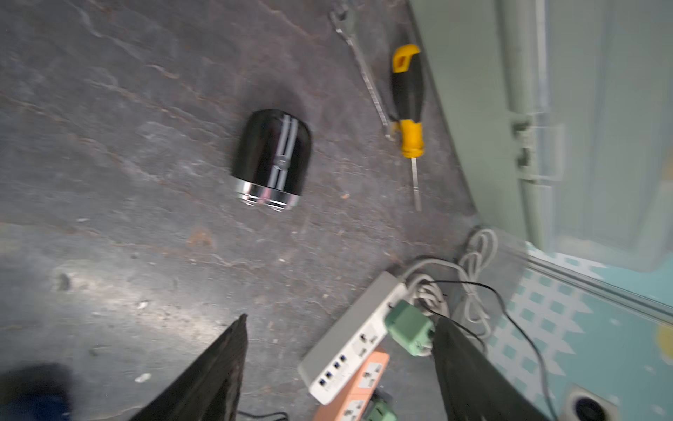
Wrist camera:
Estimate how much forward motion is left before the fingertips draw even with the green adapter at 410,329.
The forward distance from the fingertips along the approach axis to the green adapter at 410,329 is 12.1 cm.

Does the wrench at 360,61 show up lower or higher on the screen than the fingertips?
The wrench at 360,61 is higher in the camera image.

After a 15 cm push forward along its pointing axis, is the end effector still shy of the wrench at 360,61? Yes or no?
yes

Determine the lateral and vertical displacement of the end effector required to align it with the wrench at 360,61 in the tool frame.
Aligning the claw with the wrench at 360,61 in the gripper frame takes 2.0 cm right and 10.1 cm up.

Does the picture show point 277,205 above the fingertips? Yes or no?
Yes.

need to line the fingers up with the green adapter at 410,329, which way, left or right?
With the gripper as reference, the green adapter at 410,329 sits to the right.

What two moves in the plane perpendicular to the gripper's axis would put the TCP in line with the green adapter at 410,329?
To line the gripper up with the green adapter at 410,329 in its own frame, it should move 8.3 cm right and 15.8 cm down.

